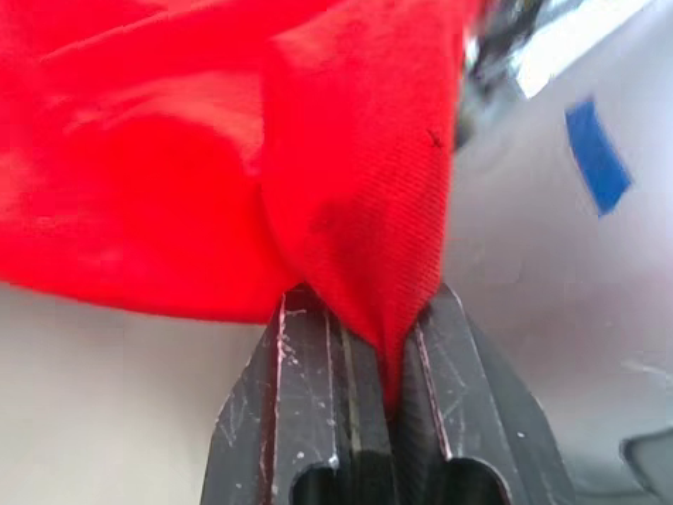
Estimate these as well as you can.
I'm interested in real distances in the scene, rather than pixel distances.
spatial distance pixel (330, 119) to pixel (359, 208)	0.5 in
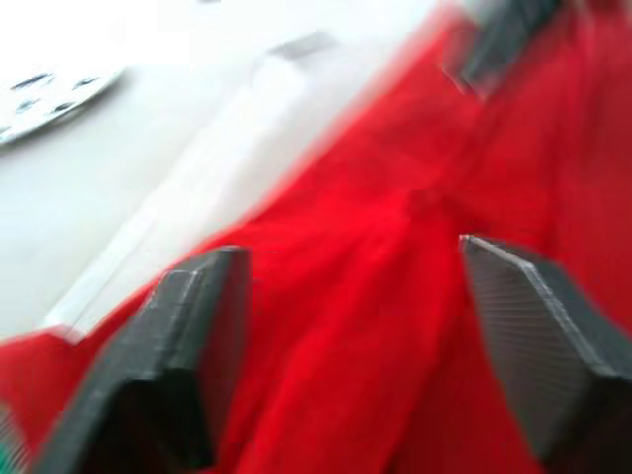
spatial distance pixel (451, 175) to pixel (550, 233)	2.1 in
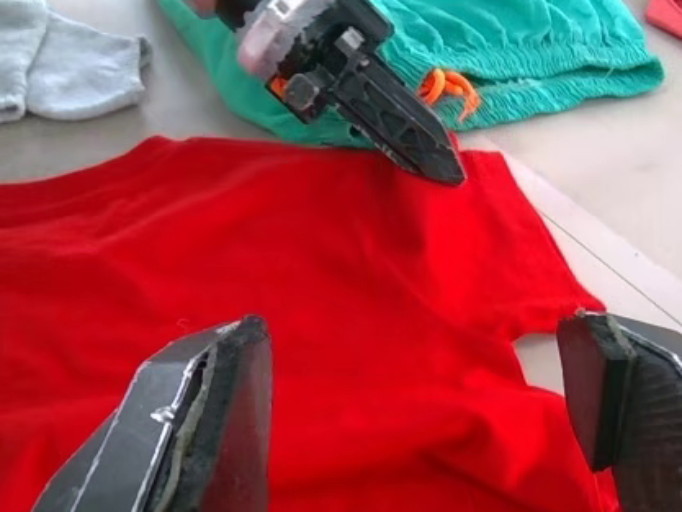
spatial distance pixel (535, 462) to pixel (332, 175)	6.7 in
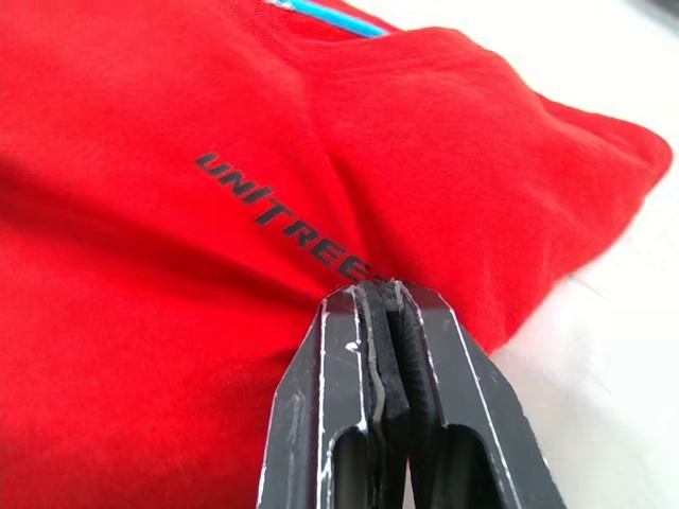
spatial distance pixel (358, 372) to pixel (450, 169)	2.5 in
